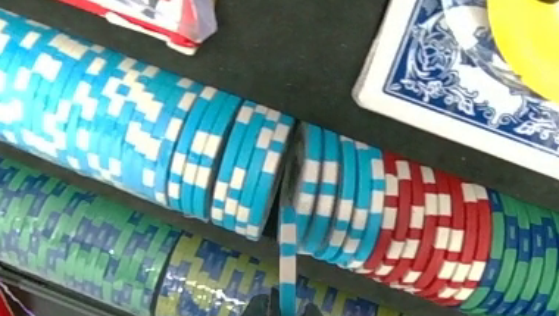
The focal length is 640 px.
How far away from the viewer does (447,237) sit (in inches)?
6.35

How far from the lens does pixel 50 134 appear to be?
0.576ft

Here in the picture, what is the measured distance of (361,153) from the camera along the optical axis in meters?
0.167

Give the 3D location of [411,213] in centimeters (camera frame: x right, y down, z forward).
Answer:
(3.4, 1.5, 16.2)

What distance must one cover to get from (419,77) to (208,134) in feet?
0.182

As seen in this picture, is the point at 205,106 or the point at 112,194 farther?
the point at 112,194

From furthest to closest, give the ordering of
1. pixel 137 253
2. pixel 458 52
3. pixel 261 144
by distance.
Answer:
pixel 137 253
pixel 261 144
pixel 458 52

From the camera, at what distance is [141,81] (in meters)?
0.173

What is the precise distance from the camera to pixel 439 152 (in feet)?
0.534

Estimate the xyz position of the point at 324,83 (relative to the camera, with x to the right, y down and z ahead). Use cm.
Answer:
(1.1, -1.8, 16.3)

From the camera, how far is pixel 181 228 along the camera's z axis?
0.660 ft

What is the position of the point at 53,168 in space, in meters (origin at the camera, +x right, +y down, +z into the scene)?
(-0.073, 0.004, 0.208)

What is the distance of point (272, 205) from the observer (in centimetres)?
17.4

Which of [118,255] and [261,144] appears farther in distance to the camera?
[118,255]

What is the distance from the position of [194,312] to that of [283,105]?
2.85 inches

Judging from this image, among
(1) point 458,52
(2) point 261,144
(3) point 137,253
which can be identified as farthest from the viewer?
(3) point 137,253

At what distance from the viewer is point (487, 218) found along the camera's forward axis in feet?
0.527

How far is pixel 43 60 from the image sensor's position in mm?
174

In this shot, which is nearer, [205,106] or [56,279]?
[205,106]

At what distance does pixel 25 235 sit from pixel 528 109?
0.504 ft

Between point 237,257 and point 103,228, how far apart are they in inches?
1.70

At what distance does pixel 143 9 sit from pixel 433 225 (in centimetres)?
8.7
